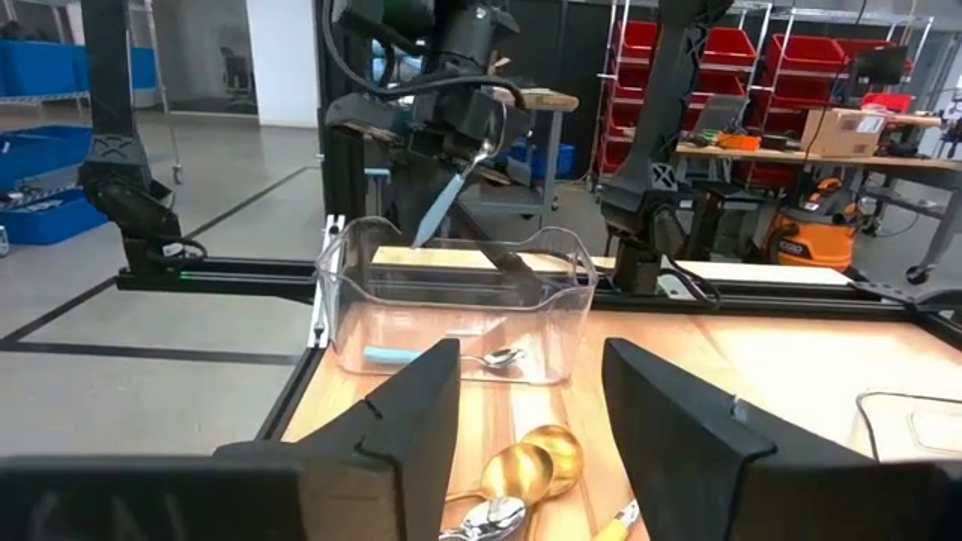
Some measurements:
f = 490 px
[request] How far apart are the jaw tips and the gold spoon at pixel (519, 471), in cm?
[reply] 25.1
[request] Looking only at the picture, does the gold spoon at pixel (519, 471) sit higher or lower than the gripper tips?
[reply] lower
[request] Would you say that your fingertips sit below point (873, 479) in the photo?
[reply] no
